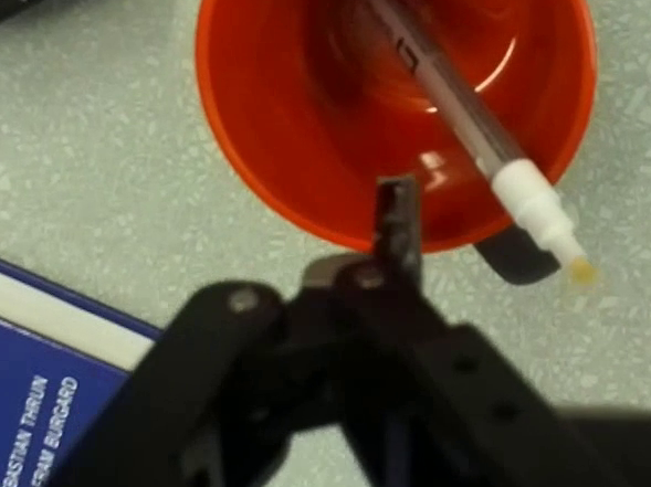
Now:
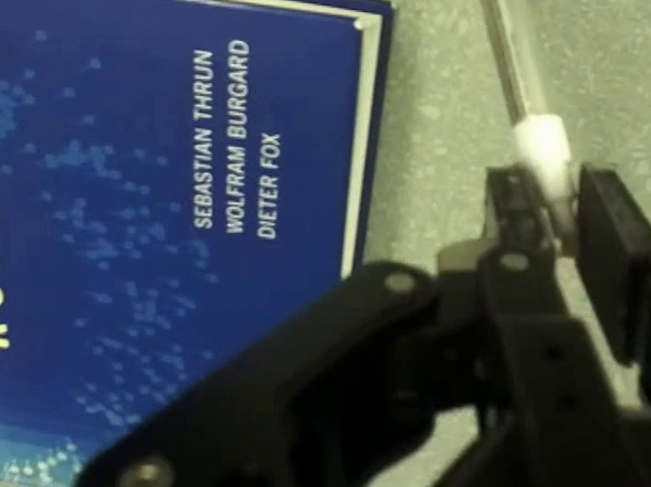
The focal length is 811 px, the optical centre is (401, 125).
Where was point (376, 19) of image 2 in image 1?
hidden
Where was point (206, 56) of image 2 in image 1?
[42, 382]
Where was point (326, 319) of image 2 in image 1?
on the gripper
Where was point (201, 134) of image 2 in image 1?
[23, 434]
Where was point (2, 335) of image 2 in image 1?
out of view
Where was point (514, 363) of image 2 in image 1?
on the gripper
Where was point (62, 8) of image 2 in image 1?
out of view
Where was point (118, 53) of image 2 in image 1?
out of view
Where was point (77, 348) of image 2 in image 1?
out of view
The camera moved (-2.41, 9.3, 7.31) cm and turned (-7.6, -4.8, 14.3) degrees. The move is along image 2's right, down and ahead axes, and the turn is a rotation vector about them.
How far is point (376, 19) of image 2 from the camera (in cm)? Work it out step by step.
Match in image 1: hidden, so can't triangulate
Depth by eye ≈ 22.0 cm
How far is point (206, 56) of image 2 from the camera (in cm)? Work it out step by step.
Match in image 1: (42, 382)
Lens distortion: small
Without the rotation = (42, 382) rotated by (7.6, 4.8, -14.3) degrees = (188, 329)
Parallax in y = 329 - 56 = 273 px
Pixels from centre = 329 - 125 = 204 px
Depth = (focal length * move down - pixels from centre * move ahead) / parallax = (811 * 9.3 - 204 * 7.31) / 273 = (7542.3 - 1491.24) / 273 = 6051.06 / 273 = 22.2 cm
